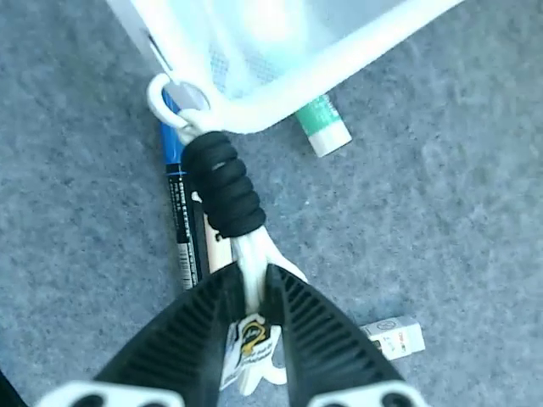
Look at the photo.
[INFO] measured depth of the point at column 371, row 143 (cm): 21
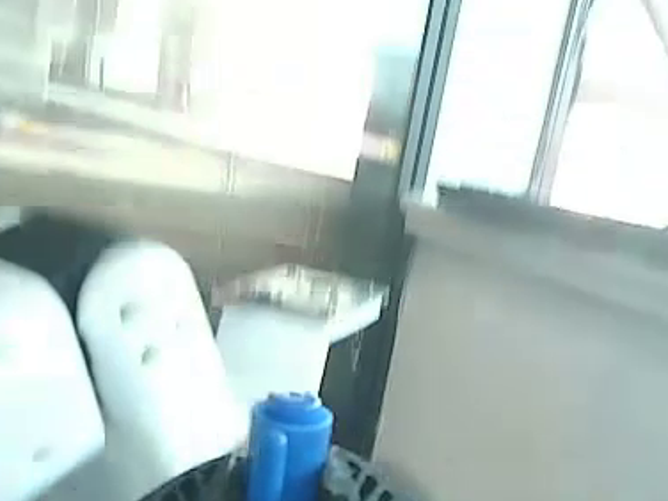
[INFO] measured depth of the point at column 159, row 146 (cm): 64
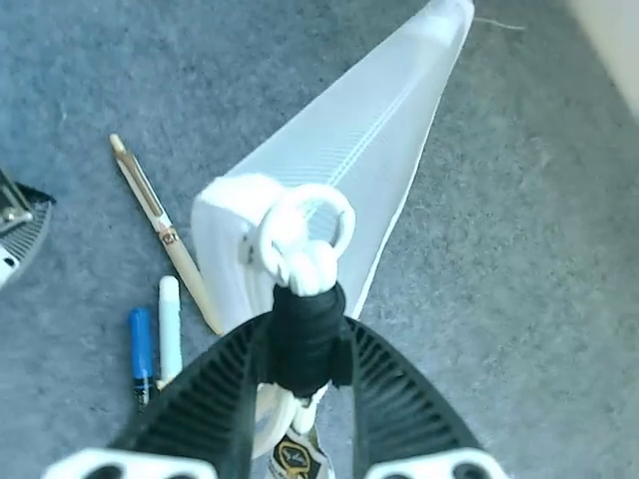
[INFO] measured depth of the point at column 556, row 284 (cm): 35
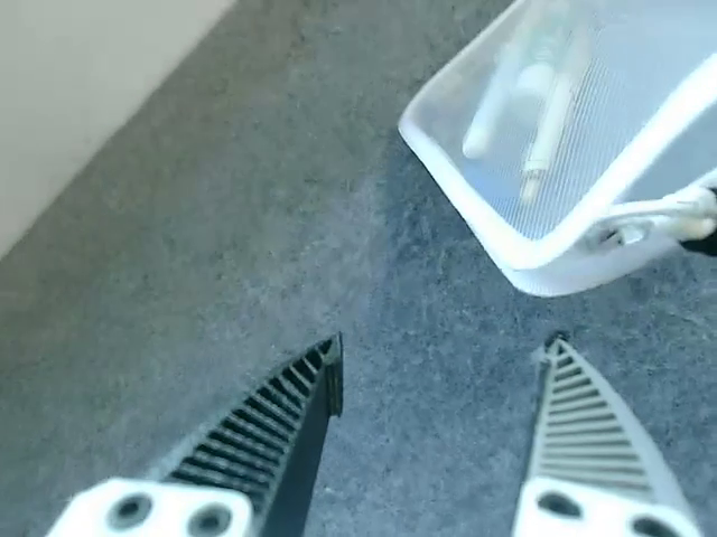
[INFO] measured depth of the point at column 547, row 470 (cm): 8
